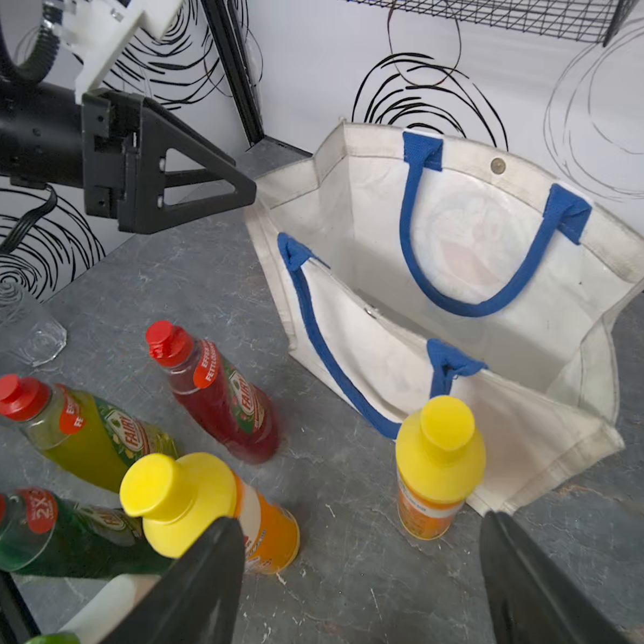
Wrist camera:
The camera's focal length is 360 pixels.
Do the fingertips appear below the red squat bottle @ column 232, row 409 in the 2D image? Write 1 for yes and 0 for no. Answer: 1.
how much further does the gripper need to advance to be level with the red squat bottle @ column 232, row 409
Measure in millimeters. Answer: 209 millimeters.
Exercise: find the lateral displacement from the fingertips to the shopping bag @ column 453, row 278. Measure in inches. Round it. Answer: Right 4 inches.
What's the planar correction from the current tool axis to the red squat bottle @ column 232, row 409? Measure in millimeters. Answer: Left 123 millimeters, then down 132 millimeters.
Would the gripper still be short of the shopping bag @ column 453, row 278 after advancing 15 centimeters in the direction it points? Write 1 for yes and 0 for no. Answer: 1
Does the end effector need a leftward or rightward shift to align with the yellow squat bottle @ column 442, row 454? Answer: Right.
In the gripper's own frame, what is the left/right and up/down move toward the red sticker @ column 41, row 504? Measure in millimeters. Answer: Left 232 millimeters, then down 138 millimeters.
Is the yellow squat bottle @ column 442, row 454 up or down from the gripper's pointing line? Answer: Down.
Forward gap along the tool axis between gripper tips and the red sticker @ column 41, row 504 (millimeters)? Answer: 115 millimeters.
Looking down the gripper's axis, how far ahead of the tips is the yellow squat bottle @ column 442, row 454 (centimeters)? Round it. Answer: 7 centimeters.
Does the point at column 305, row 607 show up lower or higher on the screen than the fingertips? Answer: Lower.
